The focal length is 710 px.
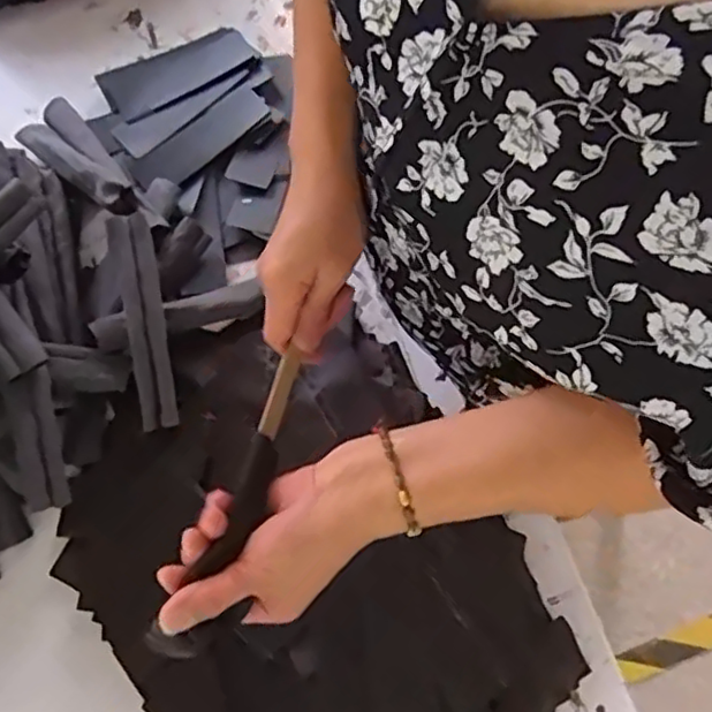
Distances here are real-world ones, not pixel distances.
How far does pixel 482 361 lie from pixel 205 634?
0.797 ft

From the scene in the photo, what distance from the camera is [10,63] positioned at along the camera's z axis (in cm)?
74.4

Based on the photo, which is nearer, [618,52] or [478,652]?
[618,52]

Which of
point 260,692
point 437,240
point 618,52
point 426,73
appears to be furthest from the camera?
point 260,692

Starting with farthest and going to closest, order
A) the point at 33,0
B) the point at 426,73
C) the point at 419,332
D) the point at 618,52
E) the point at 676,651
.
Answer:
the point at 676,651
the point at 33,0
the point at 419,332
the point at 426,73
the point at 618,52

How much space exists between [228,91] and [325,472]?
48.3 cm

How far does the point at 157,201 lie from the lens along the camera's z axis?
685 millimetres

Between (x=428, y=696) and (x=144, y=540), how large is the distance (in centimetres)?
26.7

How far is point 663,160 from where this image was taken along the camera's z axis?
232mm

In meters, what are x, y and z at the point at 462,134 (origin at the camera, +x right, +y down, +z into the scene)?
(0.044, -0.092, 0.292)

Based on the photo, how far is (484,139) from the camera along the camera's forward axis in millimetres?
284

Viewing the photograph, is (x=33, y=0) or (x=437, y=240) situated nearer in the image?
(x=437, y=240)

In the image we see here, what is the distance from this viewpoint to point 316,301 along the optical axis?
465 mm

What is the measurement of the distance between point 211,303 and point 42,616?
30.6 cm

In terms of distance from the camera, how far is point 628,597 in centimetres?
138.0

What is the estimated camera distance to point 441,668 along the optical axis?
57.2 centimetres

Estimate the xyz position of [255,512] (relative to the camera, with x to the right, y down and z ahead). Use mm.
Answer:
(-61, 95, 430)

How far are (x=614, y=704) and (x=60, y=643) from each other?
0.470 meters

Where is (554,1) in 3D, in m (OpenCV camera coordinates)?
(0.065, -0.116, 0.232)

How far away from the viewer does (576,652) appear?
603 mm

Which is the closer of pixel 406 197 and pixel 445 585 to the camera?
pixel 406 197

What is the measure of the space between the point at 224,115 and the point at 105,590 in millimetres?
475

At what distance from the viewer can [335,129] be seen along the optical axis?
44.4cm
